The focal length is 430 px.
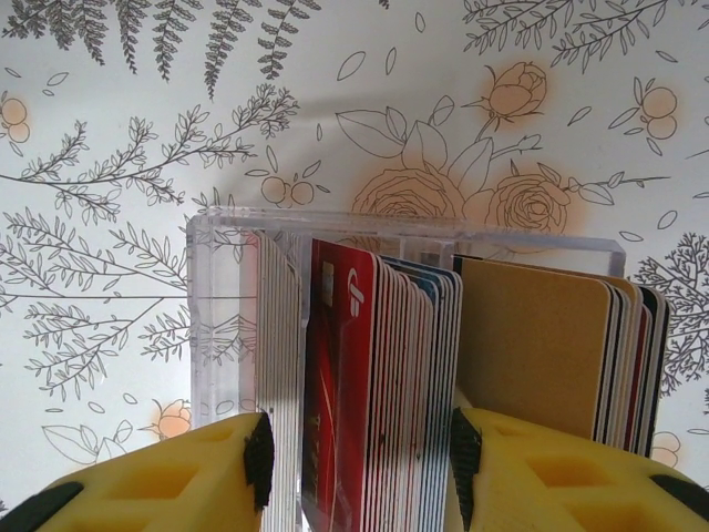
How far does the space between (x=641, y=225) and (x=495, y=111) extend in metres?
0.062

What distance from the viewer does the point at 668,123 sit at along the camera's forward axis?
0.138 metres

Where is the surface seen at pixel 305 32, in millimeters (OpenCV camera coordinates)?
(-18, -80, 147)

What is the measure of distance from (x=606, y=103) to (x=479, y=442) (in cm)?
12.1

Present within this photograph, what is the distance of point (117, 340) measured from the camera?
169 millimetres

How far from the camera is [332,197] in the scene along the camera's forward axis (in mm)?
153

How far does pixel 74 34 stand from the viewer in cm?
15.6

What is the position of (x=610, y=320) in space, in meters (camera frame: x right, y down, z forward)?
(0.044, 0.010, 0.074)

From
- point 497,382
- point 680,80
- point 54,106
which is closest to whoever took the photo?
point 497,382

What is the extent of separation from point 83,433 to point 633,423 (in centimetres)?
19.4

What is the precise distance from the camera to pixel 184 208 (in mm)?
159

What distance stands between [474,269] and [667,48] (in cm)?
10.8

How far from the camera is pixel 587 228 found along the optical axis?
0.475ft

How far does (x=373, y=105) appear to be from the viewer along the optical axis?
14.8 centimetres

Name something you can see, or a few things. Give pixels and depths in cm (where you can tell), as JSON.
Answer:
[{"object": "clear plastic rack", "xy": [223, 311]}, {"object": "credit cards", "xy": [338, 388], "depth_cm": 9.5}]

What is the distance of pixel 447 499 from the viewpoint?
0.310 ft

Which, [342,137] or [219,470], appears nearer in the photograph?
[219,470]
